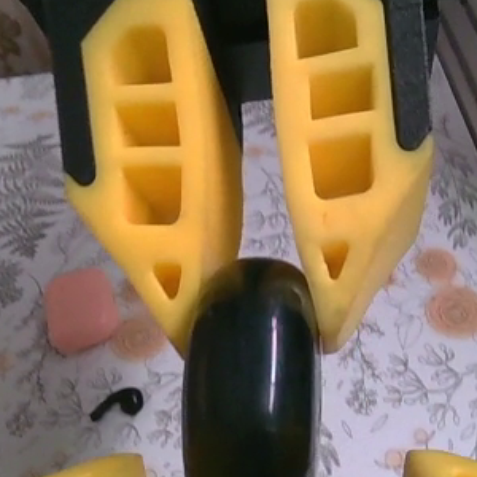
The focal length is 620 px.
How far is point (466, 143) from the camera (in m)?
0.50
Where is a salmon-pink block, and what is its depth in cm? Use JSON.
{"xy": [83, 315], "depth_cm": 39.4}
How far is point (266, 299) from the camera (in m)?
0.09
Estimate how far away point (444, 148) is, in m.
0.50
